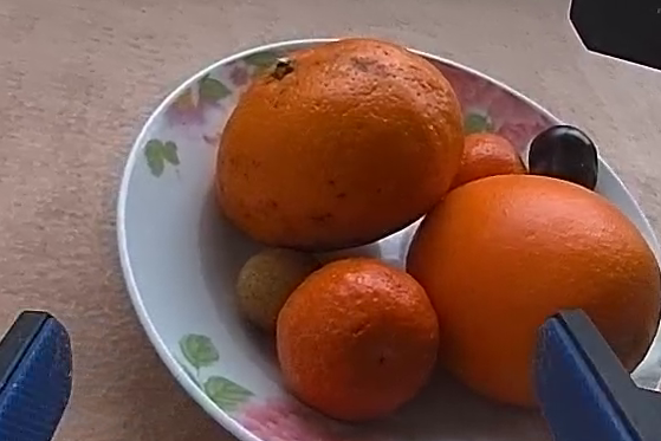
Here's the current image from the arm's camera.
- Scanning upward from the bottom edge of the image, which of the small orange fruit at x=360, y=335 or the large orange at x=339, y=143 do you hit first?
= the small orange fruit
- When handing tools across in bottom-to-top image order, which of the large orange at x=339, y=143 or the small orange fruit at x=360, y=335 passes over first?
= the small orange fruit
